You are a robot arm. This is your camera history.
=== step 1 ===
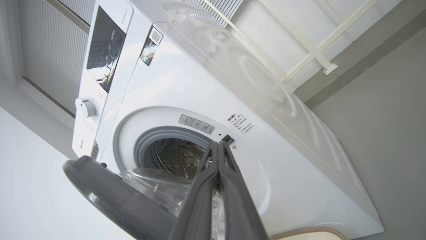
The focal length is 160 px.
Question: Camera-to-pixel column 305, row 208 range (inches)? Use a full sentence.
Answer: The distance from the camera to pixel column 305, row 208 is 16.0 inches.

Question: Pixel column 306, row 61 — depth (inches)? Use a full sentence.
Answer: The estimated depth of pixel column 306, row 61 from the camera is 40.6 inches.

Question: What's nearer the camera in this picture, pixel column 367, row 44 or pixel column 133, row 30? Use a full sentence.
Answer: The nearer to the camera, of pixel column 367, row 44 and pixel column 133, row 30, is pixel column 133, row 30.

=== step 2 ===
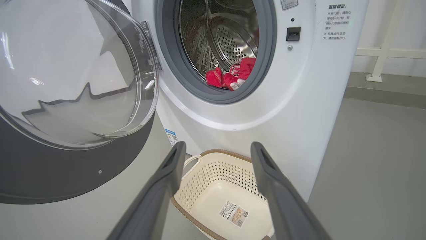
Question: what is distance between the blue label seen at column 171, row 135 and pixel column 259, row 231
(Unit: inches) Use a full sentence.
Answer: A straight line from the blue label seen at column 171, row 135 to pixel column 259, row 231 would be 19.7 inches long.

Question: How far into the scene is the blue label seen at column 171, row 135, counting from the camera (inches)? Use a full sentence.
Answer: The blue label seen at column 171, row 135 has a depth from the camera of 29.0 inches.

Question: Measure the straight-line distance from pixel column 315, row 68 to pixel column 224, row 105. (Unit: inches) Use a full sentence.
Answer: The real-world distance between pixel column 315, row 68 and pixel column 224, row 105 is approximately 9.7 inches.

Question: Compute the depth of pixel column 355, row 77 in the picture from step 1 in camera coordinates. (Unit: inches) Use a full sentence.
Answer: The distance from the camera to pixel column 355, row 77 in the picture from step 1 is 34.3 inches.

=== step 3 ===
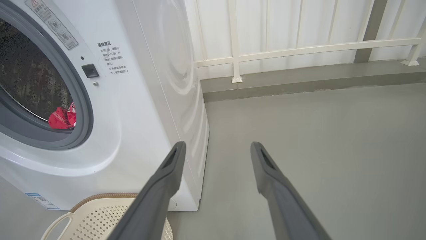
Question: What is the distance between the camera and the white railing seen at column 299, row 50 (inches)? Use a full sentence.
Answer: In this image, the depth of the white railing seen at column 299, row 50 is roughly 42.0 inches.

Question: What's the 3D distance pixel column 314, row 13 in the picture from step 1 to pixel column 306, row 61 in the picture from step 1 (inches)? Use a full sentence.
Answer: The actual distance between pixel column 314, row 13 in the picture from step 1 and pixel column 306, row 61 in the picture from step 1 is close to 10.8 inches.

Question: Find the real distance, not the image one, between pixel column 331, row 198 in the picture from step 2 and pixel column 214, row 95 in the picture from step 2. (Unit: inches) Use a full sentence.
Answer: The vector from pixel column 331, row 198 in the picture from step 2 to pixel column 214, row 95 in the picture from step 2 has a length of 19.4 inches.

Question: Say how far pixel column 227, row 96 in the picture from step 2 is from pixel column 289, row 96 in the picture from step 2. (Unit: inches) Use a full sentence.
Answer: The estimated distance from pixel column 289, row 96 in the picture from step 2 to pixel column 227, row 96 in the picture from step 2 is 6.5 inches.

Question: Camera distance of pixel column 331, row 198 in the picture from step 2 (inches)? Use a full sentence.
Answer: The camera is separated from pixel column 331, row 198 in the picture from step 2 by 20.0 inches.

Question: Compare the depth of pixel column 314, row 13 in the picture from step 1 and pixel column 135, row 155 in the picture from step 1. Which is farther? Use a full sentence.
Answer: Looking at pixel column 314, row 13 in the picture from step 1 and pixel column 135, row 155 in the picture from step 1, the one further back is pixel column 314, row 13 in the picture from step 1.

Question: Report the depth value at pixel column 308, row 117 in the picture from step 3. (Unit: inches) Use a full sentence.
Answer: The camera's distance to pixel column 308, row 117 in the picture from step 3 comes out to 33.4 inches.

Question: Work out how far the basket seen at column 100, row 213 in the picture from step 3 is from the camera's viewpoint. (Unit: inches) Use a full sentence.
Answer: Along the camera's viewing axis, the basket seen at column 100, row 213 in the picture from step 3 is 19.8 inches out.

